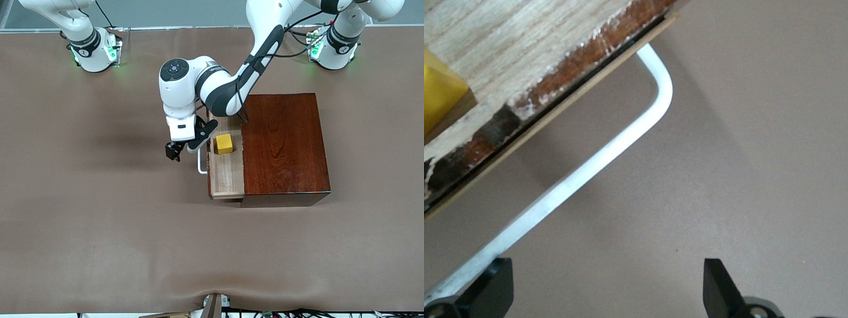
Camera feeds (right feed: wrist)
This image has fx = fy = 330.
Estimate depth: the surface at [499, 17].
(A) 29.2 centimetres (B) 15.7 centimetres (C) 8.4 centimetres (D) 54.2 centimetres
(B) 15.7 centimetres

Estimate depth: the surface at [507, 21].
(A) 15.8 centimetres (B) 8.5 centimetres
(A) 15.8 centimetres

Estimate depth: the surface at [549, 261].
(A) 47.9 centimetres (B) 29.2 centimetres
(B) 29.2 centimetres

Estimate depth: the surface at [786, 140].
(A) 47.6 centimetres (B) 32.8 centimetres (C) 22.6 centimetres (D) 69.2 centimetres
(B) 32.8 centimetres

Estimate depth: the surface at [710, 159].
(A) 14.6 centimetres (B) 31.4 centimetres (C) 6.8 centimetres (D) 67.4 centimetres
(B) 31.4 centimetres

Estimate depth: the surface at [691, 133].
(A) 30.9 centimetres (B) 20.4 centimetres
(A) 30.9 centimetres

